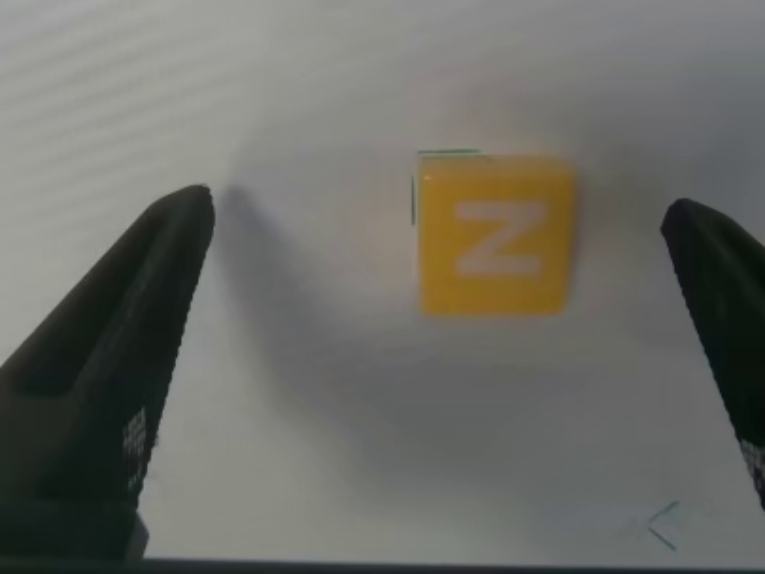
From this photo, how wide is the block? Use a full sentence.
The breadth of the block is about 2.9cm.

